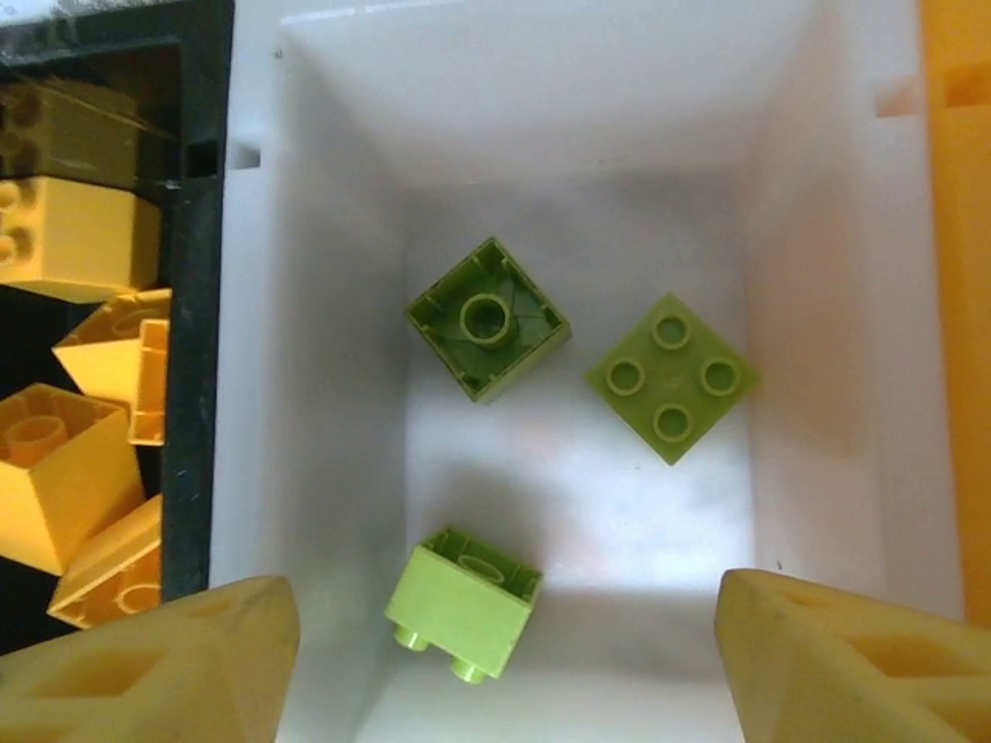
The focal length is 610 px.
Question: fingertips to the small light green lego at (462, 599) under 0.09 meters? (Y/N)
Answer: Y

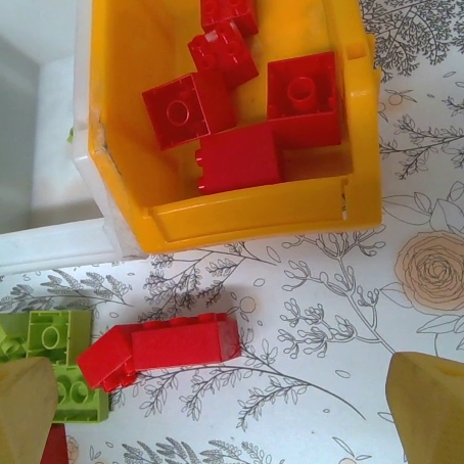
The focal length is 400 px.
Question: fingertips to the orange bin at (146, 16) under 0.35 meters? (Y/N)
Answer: Y

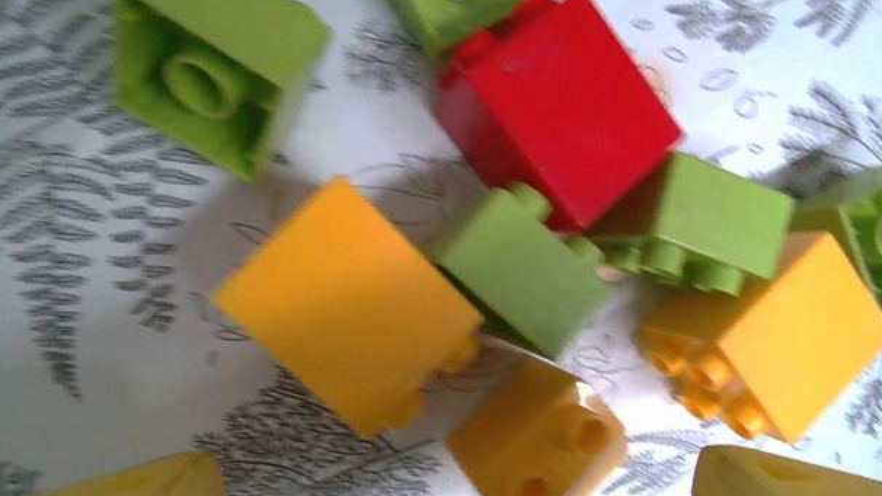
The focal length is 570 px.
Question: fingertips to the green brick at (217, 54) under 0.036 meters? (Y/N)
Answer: N

